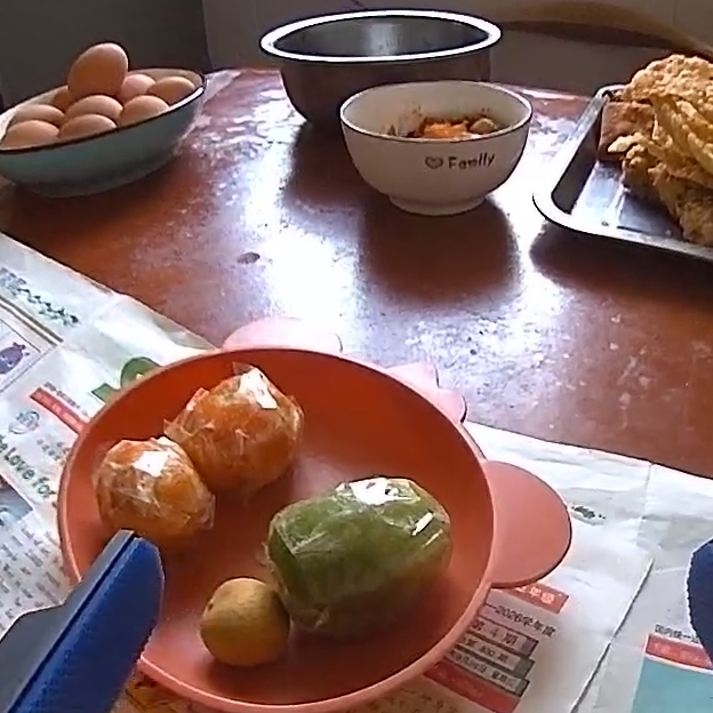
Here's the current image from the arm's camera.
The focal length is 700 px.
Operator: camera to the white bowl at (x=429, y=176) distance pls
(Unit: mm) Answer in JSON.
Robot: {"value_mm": 377}
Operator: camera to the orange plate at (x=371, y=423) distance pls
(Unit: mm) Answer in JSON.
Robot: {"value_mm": 257}
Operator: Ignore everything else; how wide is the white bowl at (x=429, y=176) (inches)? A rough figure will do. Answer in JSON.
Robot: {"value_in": 4}
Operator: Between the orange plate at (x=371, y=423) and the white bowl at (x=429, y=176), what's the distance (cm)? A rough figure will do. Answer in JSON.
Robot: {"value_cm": 17}
